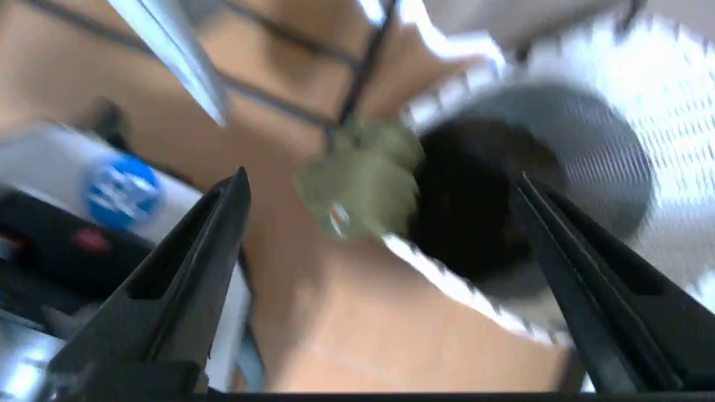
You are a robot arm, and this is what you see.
How far into the scene is point <301, 104>, counting from the camera? Answer in centimetres. No need to be exact.
Answer:
79 cm
Please tell me the depth of point <202, 145> as seen from the camera. Answer in centimetres. No need to be exact.
Answer:
76 cm
What's the distance to point <141, 211> from the camera position? Answer in centimetres. No need to be exact.
Answer:
52 cm
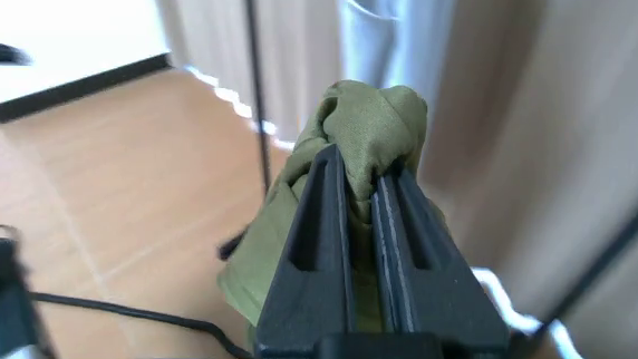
How far into the scene is point <567, 38>, counting from the camera? Answer in centimetres. No need to be exact.
Answer:
59 cm
Please tell me the depth of point <12, 139> as seen from the camera. Answer in centimetres. No need to be exact.
Answer:
150 cm
What's the distance to point <80, 196> from the camera position? Answer in centimetres. No need to be exact.
Answer:
127 cm
